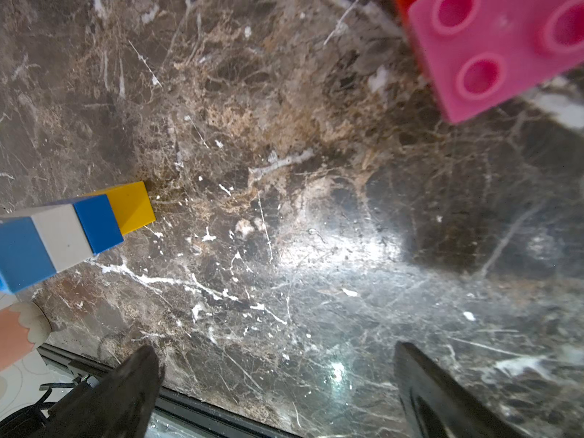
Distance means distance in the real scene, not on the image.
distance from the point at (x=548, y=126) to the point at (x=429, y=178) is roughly 3.9cm
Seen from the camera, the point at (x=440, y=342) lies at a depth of 13.9cm.
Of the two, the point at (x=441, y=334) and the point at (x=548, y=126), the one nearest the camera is the point at (x=548, y=126).
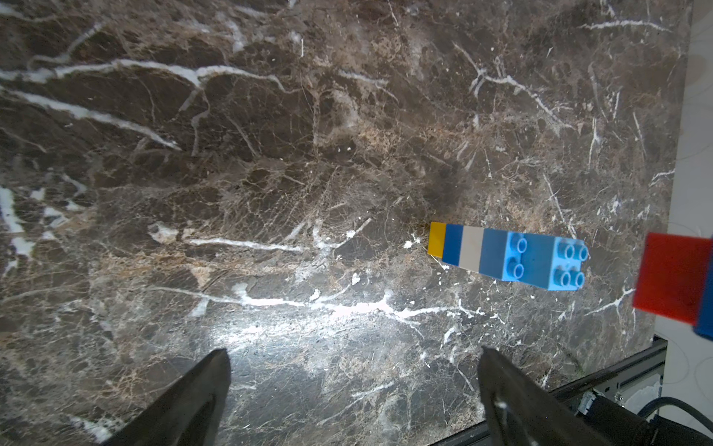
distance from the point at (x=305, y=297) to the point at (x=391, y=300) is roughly 8.7cm
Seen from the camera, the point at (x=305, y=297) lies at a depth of 21.4cm.
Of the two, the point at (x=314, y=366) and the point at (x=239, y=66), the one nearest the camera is the point at (x=239, y=66).
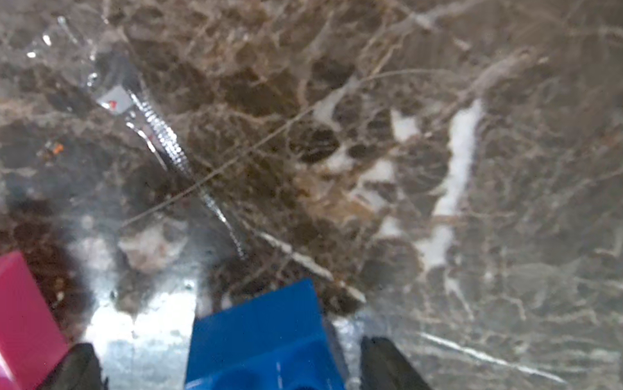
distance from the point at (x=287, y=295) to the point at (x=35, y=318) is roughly 6.0cm
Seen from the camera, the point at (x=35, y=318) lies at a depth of 9.8cm.
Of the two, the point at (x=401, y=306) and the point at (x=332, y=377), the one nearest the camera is the point at (x=332, y=377).
